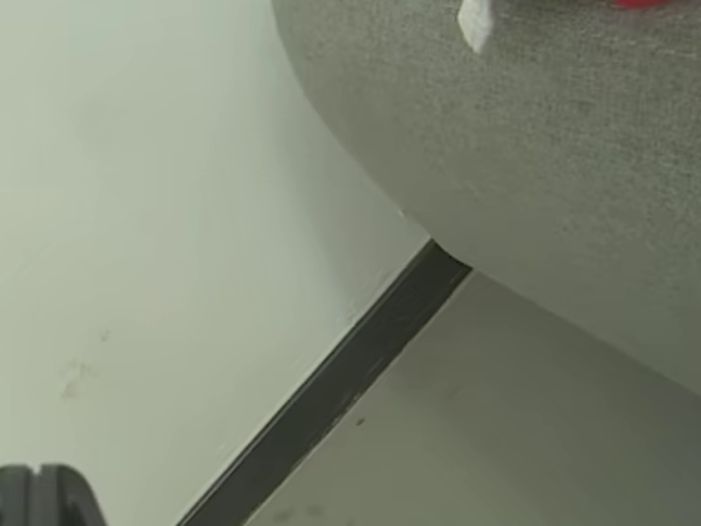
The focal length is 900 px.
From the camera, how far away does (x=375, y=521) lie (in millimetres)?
700

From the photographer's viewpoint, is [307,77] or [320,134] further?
[320,134]

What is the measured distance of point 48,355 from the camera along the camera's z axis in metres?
0.632

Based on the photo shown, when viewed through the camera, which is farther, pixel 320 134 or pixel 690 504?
pixel 320 134

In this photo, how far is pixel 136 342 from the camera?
2.183ft

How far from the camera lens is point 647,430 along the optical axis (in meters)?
0.614

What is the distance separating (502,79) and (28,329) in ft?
1.265

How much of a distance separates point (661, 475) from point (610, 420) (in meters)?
0.054

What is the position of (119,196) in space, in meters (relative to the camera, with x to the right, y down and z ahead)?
(-0.155, -0.050, 0.619)

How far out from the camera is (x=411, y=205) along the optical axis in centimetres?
60.4

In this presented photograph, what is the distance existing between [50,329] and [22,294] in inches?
1.37

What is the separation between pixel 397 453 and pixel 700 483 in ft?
0.727

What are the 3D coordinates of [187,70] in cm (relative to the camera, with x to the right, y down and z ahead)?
(-10.6, -12.5, 61.2)

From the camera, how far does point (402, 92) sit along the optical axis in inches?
17.33

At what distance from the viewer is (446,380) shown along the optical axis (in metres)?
0.739

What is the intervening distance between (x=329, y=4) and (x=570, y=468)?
1.112 feet

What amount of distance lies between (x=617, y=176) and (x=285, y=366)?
17.17 inches

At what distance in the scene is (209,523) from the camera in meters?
0.757

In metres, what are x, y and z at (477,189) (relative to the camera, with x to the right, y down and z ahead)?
(0.054, -0.031, 0.453)

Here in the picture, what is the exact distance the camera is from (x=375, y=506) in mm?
709
